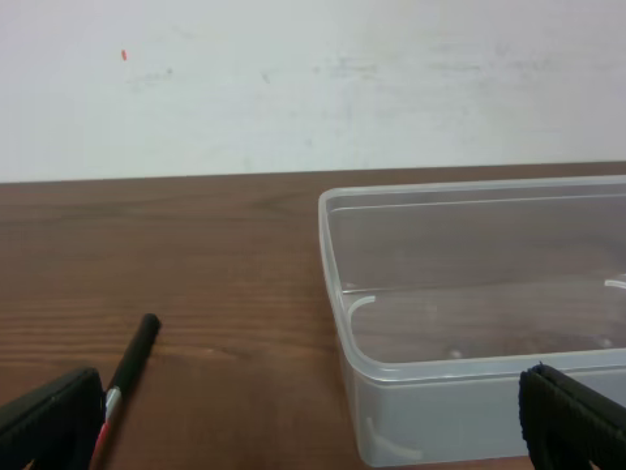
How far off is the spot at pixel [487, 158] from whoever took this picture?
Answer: 62.6 cm
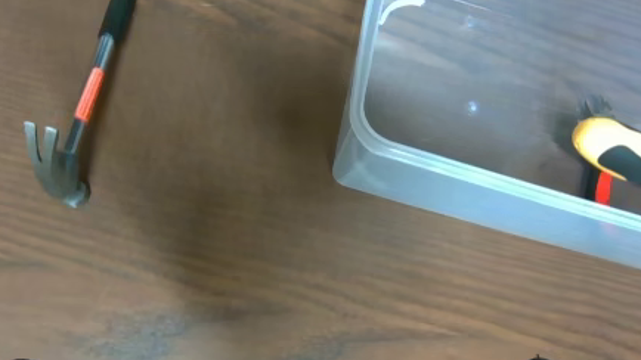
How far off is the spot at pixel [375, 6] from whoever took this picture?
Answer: 23.2 cm
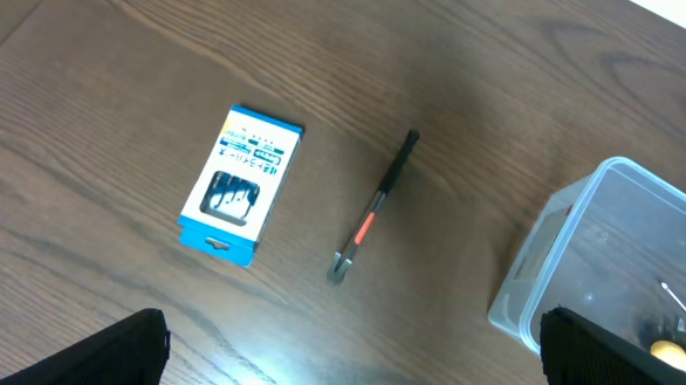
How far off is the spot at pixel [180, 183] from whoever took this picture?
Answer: 40.1 cm
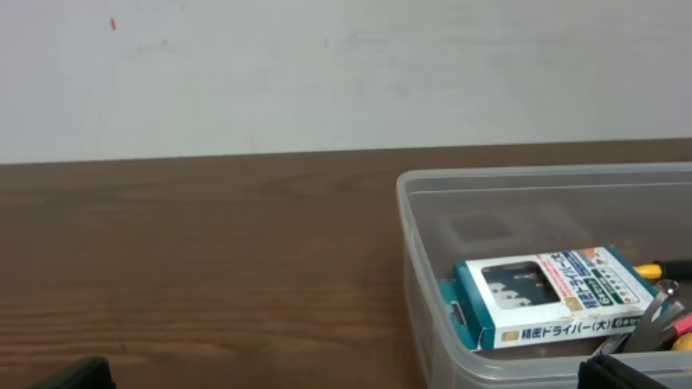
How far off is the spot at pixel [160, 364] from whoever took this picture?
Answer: 30.7 cm
